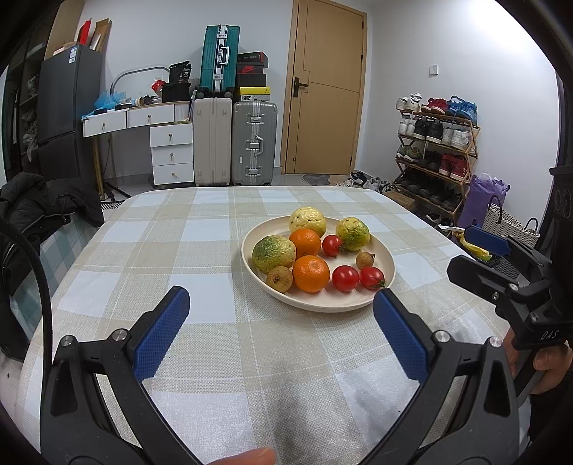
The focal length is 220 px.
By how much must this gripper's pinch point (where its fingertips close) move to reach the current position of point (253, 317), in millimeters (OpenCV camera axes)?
(-27, 56, 70)

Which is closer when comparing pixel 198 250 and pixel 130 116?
pixel 198 250

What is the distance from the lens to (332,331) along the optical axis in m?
0.19

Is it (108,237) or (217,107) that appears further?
(217,107)

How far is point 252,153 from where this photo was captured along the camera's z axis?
5.368ft

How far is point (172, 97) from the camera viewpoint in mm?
1329

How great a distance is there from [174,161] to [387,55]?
7.883 ft

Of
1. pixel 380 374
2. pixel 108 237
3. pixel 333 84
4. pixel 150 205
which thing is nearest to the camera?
pixel 380 374

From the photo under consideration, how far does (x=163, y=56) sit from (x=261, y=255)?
7.199 ft

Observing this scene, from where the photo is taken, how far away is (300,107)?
203.6 cm

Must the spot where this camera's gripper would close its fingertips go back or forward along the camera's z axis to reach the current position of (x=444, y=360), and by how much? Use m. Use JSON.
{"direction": "back", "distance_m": 0.083}

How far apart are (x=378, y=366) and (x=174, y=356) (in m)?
0.18

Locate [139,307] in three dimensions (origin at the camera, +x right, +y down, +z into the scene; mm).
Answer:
(-149, 88, 185)

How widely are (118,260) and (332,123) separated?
2433mm

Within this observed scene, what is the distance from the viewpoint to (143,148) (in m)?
1.70

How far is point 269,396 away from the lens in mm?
129

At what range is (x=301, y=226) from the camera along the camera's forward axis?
29.5cm

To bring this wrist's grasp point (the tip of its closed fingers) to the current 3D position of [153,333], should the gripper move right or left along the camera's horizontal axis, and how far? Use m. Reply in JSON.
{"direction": "left", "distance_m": 0.049}

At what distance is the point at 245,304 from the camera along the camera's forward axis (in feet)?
0.70

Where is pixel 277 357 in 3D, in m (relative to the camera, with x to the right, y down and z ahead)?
(-0.003, 0.114, 0.162)

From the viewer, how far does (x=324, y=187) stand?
1.936ft

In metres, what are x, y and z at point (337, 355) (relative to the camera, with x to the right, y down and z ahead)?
(0.050, 0.116, 0.166)

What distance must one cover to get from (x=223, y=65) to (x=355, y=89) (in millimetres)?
1546

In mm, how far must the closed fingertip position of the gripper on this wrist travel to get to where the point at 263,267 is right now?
109

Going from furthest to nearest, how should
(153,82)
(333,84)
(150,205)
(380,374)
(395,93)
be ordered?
(333,84) → (395,93) → (153,82) → (150,205) → (380,374)

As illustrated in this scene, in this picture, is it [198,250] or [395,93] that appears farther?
[395,93]

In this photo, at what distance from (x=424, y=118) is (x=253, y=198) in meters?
1.54
